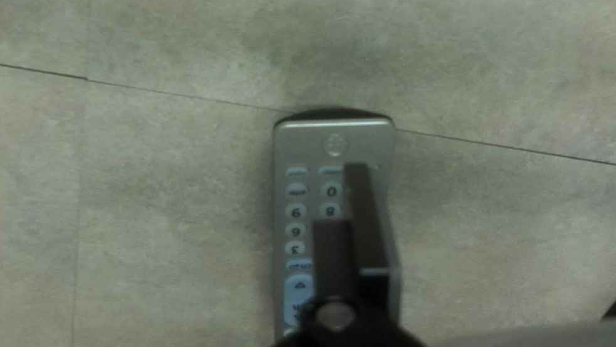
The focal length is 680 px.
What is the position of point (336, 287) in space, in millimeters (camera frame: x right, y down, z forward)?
(5, 20, 117)

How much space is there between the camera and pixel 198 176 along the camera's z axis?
305mm

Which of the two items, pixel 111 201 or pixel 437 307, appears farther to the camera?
pixel 437 307

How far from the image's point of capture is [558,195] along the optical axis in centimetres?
33.1

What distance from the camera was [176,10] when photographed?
25.3 cm

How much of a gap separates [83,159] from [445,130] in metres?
0.158

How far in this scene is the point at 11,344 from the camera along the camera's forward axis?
37.5cm

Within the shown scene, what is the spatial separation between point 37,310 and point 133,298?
0.166ft

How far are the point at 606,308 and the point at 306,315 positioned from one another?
0.340 metres

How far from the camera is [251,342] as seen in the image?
38.9 centimetres

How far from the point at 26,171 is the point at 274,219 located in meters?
0.110

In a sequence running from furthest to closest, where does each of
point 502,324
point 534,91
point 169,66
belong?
1. point 502,324
2. point 534,91
3. point 169,66

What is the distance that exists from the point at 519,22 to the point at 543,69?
1.07 inches

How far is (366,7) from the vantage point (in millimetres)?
258

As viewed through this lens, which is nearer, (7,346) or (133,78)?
(133,78)

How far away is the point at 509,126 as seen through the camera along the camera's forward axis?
301 mm

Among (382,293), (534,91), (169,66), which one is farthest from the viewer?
(534,91)

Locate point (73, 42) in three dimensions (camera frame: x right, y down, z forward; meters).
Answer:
(-0.089, -0.050, 0.258)

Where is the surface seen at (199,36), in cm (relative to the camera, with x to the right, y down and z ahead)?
(-4.1, -5.3, 26.0)

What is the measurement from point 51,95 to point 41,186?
0.166ft

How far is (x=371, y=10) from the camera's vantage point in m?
0.259

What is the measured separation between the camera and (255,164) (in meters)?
0.304

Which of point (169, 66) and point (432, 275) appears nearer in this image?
point (169, 66)
